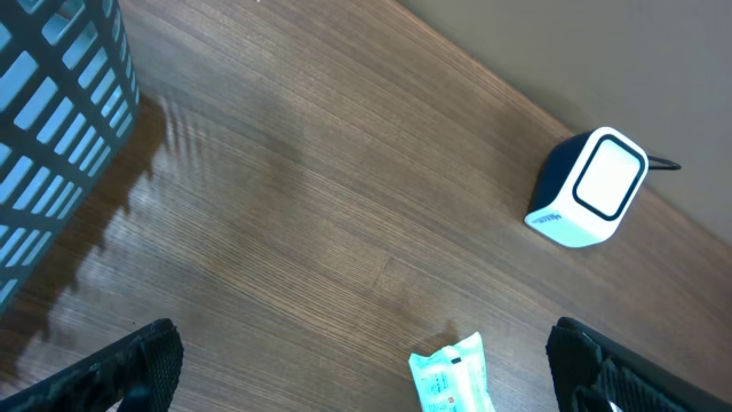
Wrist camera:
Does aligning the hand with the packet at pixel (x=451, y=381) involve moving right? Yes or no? yes
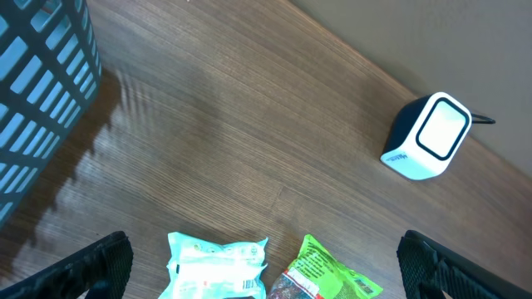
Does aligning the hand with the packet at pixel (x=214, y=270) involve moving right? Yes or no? no
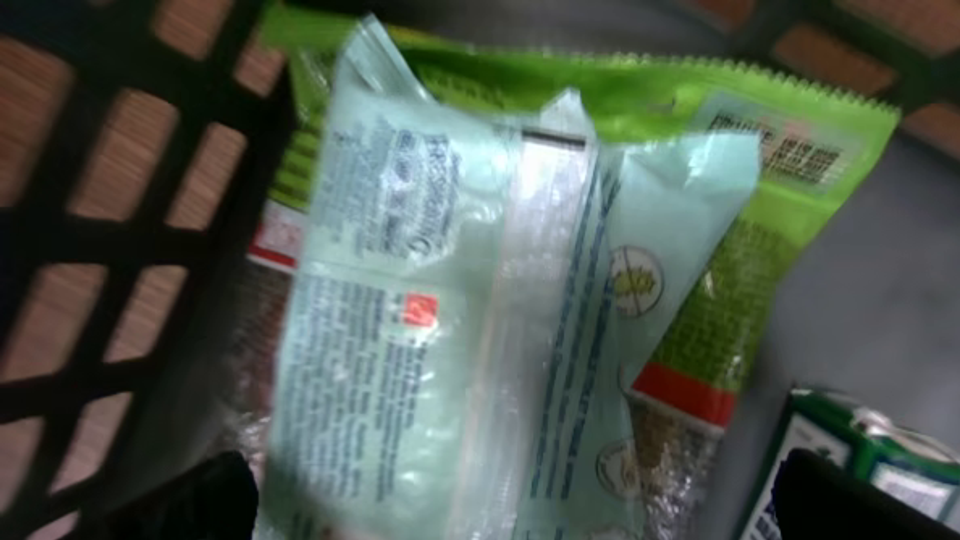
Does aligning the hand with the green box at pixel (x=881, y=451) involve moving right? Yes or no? yes
